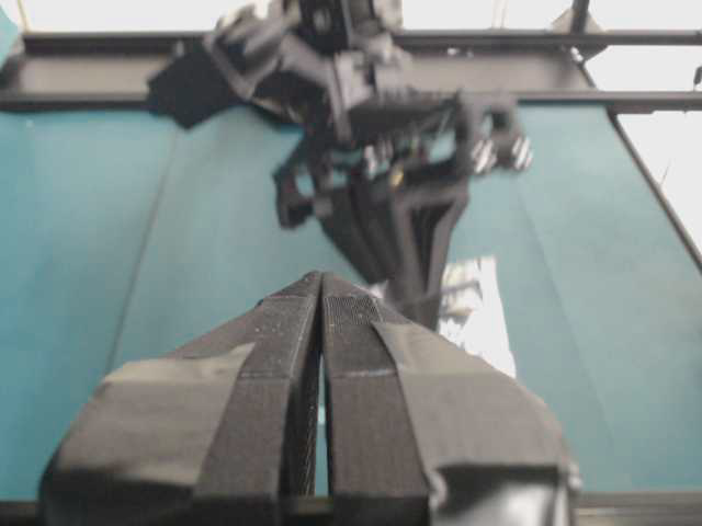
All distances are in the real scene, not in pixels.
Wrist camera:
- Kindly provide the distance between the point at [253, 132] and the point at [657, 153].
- 384 mm.
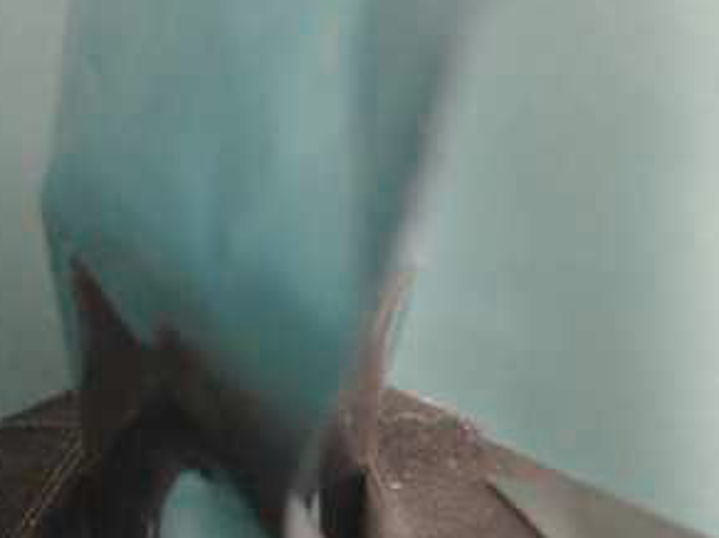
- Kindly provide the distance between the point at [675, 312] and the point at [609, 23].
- 39 mm.
